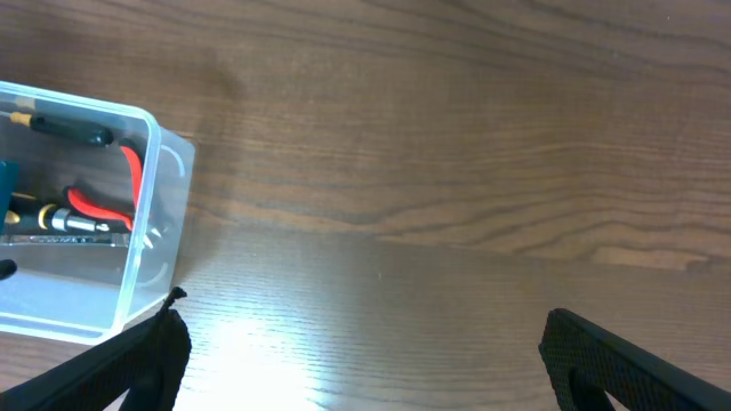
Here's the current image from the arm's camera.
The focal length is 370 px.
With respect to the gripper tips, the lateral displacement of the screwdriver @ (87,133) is 27 centimeters left.
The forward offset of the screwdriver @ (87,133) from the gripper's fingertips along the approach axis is 28 centimeters.
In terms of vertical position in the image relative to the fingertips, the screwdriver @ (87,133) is further up.
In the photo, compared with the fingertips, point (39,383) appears lower.
